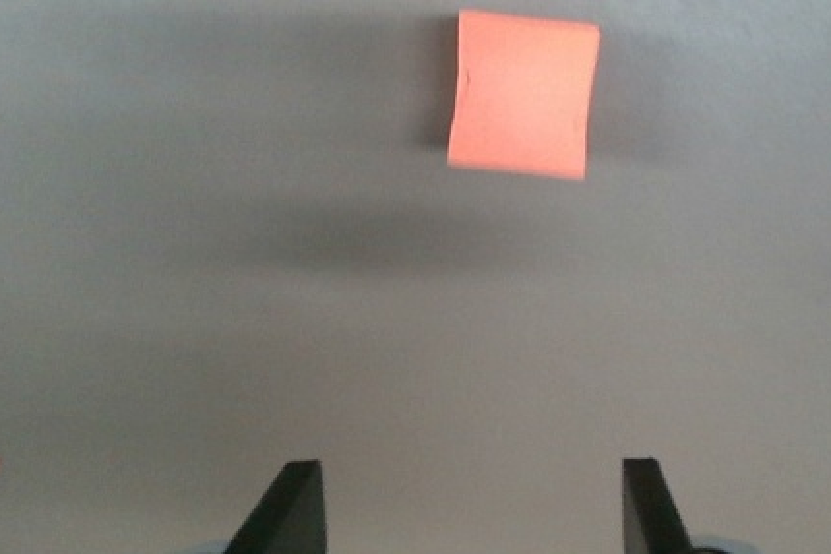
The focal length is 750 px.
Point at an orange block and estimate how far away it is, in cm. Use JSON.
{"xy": [523, 68], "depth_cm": 32.2}
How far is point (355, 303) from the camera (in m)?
0.40
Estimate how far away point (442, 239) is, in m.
0.39
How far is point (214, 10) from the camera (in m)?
0.37
